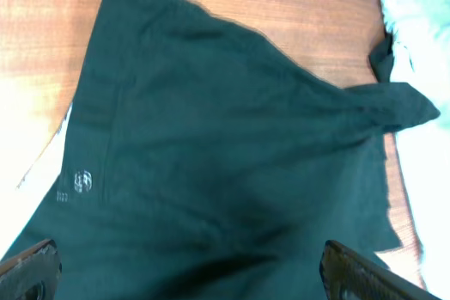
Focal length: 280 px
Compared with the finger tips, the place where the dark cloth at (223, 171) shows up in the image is higher.
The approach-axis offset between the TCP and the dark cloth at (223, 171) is 0.212 m.
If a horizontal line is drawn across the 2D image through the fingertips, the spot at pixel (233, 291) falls below it.
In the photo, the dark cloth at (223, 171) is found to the right of the gripper.
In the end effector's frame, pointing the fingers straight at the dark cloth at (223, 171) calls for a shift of 0.036 m right and 0.087 m down.
